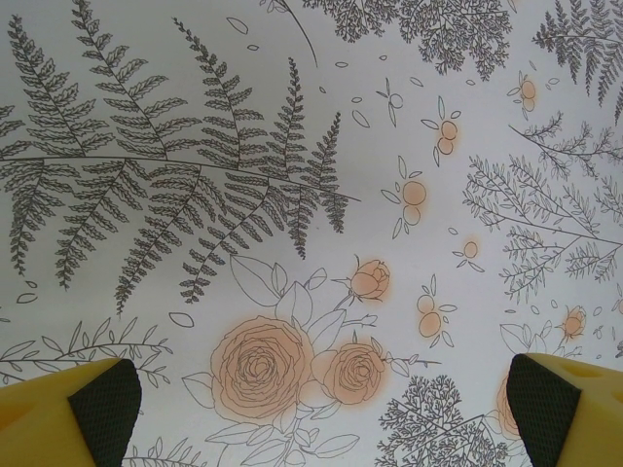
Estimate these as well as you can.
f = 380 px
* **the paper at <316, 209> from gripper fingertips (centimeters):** 7
